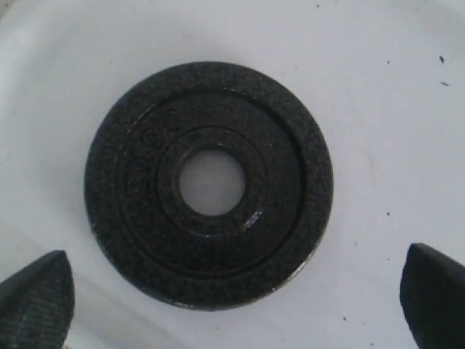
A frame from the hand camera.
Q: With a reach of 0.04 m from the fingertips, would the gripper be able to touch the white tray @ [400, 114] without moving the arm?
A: no
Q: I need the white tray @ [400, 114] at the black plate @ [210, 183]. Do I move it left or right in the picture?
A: left
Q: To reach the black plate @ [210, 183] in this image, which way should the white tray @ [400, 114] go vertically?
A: down
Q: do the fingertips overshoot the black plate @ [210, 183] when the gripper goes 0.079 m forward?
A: yes
